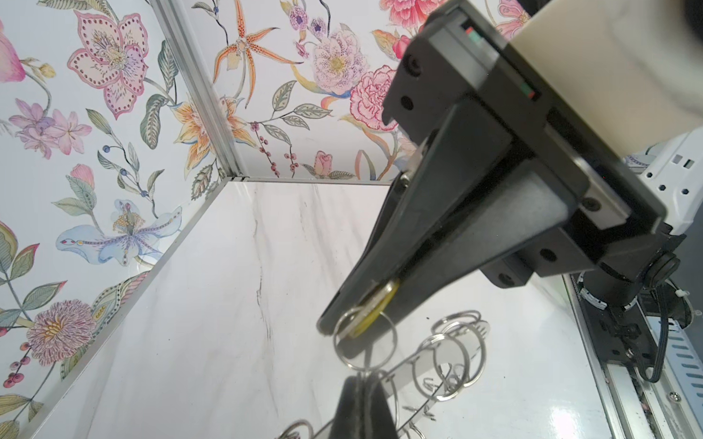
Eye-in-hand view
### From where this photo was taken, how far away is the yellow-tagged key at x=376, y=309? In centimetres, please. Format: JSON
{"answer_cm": 9.1}

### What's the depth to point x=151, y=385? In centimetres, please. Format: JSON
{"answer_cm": 46.2}

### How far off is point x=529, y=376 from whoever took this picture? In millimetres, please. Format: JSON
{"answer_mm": 396}

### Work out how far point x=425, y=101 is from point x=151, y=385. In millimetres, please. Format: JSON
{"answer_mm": 533}

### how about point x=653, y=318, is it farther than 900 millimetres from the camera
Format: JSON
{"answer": false}

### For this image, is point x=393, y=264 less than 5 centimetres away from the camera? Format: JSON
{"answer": false}

